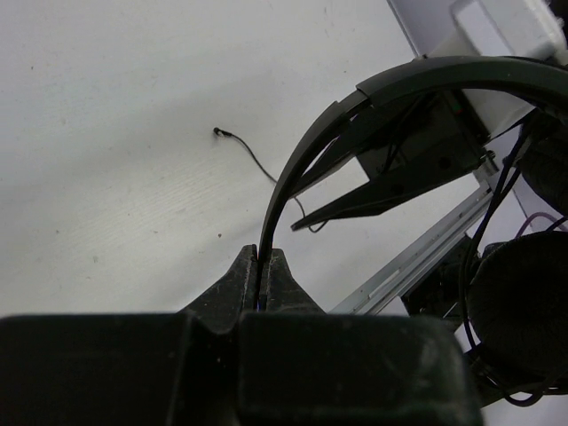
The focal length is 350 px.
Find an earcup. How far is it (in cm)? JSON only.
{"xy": [517, 297], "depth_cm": 15.5}
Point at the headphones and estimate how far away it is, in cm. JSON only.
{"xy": [503, 284], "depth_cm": 15.8}
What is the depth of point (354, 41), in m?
0.60
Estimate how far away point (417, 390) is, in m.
0.03
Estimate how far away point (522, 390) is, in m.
0.15
